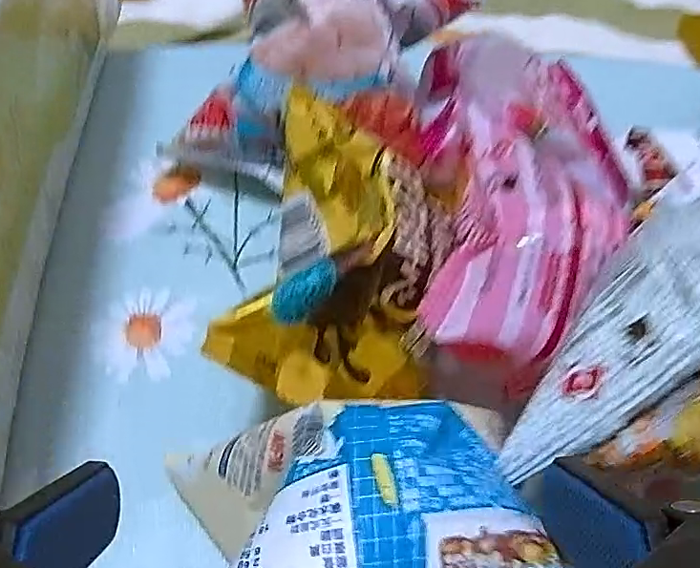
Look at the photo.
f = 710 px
Taking depth into account, the blue-and-white bag at (393, 531) and the gold bag at (334, 254) are 9 cm apart.
Between the light-blue flowered cloth at (96, 254) and the pink bag at (518, 215), the distance is 16 cm.
The photo places the pink bag at (518, 215) at a depth of 21 cm.
Of the light-blue flowered cloth at (96, 254) and the blue-and-white bag at (393, 531), the shallower in depth is the blue-and-white bag.
The z-distance from the camera to pixel (589, 90) is 34 cm.
Between pixel (589, 90) and pixel (451, 318), the distance is 22 cm.
